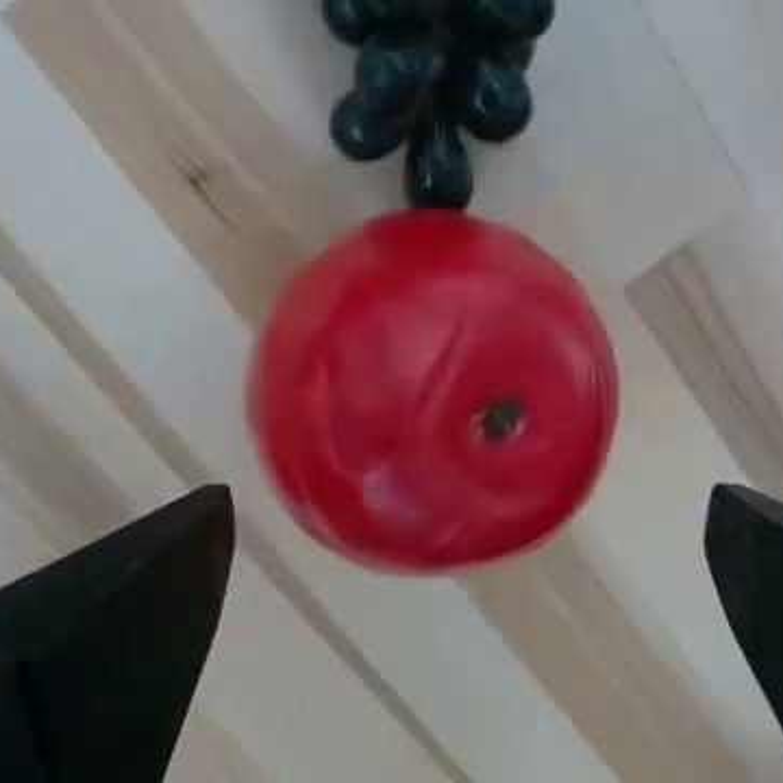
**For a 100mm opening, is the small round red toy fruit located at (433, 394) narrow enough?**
yes

